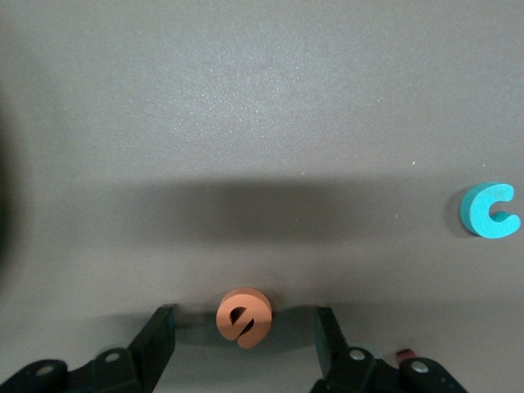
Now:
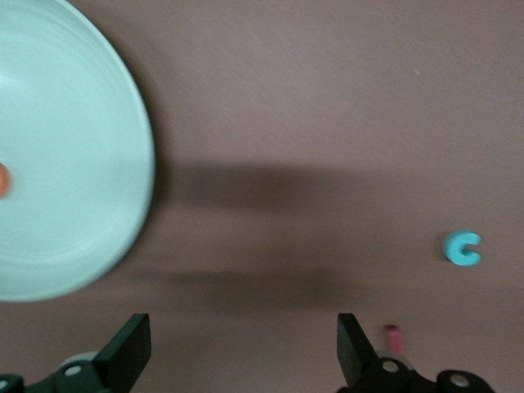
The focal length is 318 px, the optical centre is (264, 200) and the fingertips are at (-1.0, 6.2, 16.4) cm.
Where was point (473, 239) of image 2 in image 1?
[504, 193]
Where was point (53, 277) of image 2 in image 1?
out of view
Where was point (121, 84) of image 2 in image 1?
out of view
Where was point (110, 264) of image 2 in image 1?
out of view
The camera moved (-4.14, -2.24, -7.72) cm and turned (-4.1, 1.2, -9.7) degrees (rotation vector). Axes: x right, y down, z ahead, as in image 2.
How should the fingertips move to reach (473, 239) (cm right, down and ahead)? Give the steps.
Same point in image 1: (504, 193)
Lens distortion: small
Without the rotation = (504, 193) rotated by (4.1, -1.2, 9.7) degrees = (493, 210)
Shift in y = 210 - 239 = -29 px
Pixels from centre = 210 - 200 = 10 px
Depth = (focal length * move down - pixels from centre * move ahead) / shift = (318 * (-2.24) - 10 * (-7.72)) / (-29) = (-712.32 - (-77.2)) / (-29) = -635.12 / (-29) = 21.9 cm
Right of the camera ≈ 14.6 cm
Down from the camera ≈ 2.7 cm
Offset = (right, down, depth) - fingertips = (14.6, 2.7, 21.9) - (-1.0, 6.2, 16.4) = (15.6, -3.5, 5.5) cm
Is that point where the fingertips would close? no
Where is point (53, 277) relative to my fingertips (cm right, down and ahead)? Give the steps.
Same point in image 1: out of view, so can't triangulate
Estimated depth ≈ 21.6 cm
Right of the camera ≈ -14.5 cm
Down from the camera ≈ 5.4 cm
Offset = (right, down, depth) - fingertips = (-14.5, 5.4, 21.6) - (-1.0, 6.2, 16.4) = (-13.5, -0.8, 5.2) cm
Is that point where the fingertips would close? no
